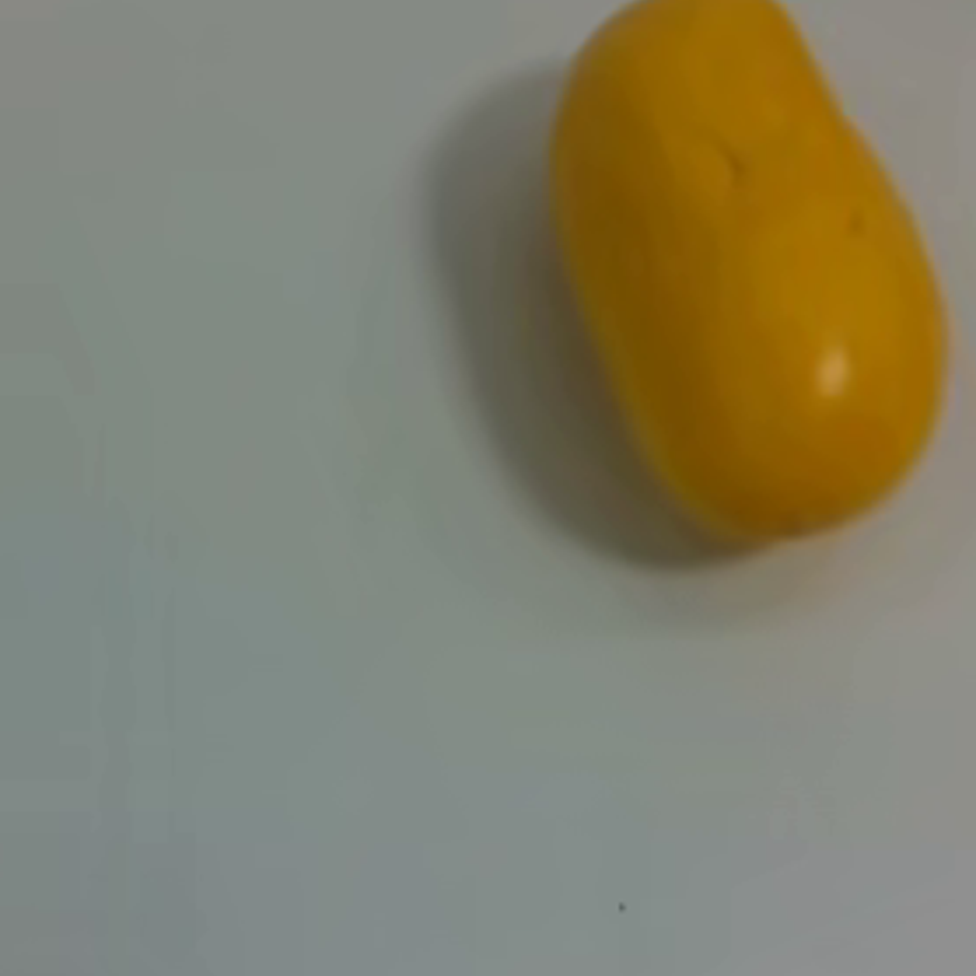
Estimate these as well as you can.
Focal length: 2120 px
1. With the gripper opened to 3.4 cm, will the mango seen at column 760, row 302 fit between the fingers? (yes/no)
No.
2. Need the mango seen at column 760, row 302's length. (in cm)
Approximately 10.2 cm.
